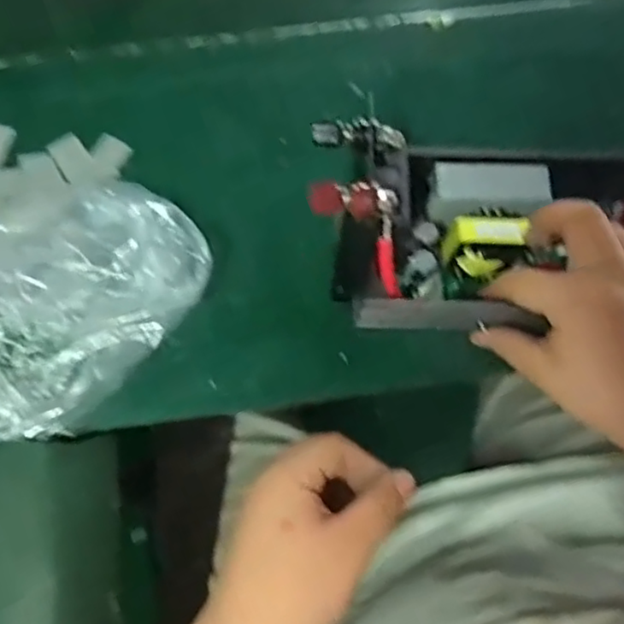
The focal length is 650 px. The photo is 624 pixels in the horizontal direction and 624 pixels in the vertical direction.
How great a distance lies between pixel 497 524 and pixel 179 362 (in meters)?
0.265

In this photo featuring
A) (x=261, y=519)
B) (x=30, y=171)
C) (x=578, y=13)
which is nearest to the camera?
(x=261, y=519)

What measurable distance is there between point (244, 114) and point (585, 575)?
1.276ft

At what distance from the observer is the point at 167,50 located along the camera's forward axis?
0.505 m

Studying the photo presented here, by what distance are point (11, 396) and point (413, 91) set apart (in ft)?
1.220

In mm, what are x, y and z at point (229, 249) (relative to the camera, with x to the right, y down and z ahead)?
(-56, -43, 442)

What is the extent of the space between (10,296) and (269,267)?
165 mm

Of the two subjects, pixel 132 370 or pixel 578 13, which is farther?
pixel 578 13

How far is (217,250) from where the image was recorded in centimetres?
43.7

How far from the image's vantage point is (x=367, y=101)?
499 millimetres

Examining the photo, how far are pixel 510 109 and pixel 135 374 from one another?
358mm

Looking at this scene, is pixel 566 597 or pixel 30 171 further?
pixel 30 171

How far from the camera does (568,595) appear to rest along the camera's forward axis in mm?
397

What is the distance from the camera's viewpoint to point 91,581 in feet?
1.300

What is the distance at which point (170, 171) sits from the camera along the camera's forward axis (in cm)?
47.0

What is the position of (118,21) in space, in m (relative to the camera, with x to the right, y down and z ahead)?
(-0.173, -0.259, 0.565)

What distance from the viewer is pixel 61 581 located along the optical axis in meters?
0.389

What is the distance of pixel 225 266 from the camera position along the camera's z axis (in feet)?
1.441

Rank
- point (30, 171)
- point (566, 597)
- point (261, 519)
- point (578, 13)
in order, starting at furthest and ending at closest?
1. point (578, 13)
2. point (30, 171)
3. point (566, 597)
4. point (261, 519)

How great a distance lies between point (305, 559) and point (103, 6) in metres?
0.485

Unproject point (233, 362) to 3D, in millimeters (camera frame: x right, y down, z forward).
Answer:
(-52, 33, 430)

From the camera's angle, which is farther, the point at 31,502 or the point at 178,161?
the point at 178,161

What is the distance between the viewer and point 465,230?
39.4cm
